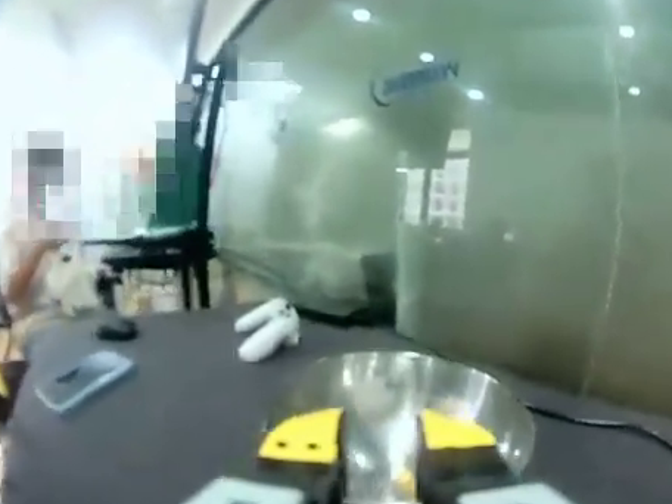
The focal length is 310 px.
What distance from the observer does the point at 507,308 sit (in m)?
0.45

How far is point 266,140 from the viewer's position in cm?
116.8

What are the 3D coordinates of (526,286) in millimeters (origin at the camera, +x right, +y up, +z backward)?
(298, -52, -420)

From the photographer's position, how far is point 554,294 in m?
0.38

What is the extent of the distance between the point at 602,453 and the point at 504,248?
1.144ft

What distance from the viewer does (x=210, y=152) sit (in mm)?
812

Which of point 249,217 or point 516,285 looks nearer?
point 516,285

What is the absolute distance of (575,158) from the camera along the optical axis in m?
0.34

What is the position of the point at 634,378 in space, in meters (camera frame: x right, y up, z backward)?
(0.415, -0.176, -0.256)

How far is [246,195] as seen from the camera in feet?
4.44

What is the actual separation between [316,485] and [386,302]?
2.118 ft

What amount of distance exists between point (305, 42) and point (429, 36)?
59.7 centimetres

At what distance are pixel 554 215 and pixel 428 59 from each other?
0.41 meters

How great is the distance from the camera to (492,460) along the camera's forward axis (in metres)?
0.06

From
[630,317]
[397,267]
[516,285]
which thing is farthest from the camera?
[397,267]

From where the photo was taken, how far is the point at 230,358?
1.487ft

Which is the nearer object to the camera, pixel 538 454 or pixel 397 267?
pixel 538 454

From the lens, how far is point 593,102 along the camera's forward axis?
297 mm

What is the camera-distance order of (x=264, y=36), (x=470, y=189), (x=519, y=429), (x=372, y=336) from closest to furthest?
(x=519, y=429)
(x=470, y=189)
(x=372, y=336)
(x=264, y=36)

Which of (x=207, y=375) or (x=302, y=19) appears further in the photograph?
(x=302, y=19)

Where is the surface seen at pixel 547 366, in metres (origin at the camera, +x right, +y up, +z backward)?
(0.331, -0.181, -0.384)

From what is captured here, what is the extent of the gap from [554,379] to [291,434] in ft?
1.57

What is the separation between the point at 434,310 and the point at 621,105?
0.51m
